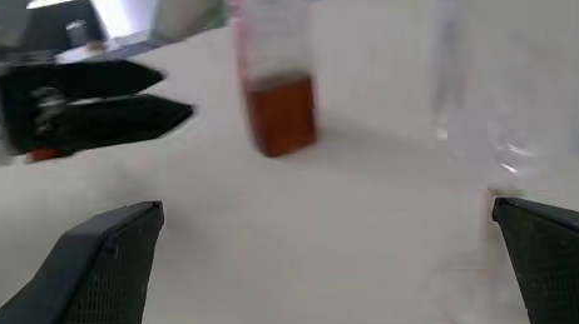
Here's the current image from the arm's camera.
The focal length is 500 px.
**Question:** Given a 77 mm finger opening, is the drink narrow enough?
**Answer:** yes

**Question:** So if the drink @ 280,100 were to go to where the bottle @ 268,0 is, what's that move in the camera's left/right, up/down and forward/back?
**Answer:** left 8 mm, then up 65 mm, then back 37 mm

